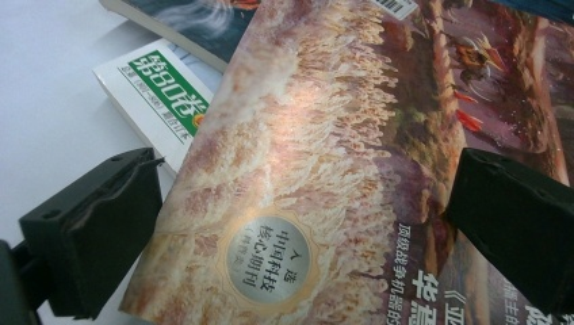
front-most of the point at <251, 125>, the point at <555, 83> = point at <251, 125>
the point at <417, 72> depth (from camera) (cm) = 11.7
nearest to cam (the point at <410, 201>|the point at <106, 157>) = point at <410, 201>
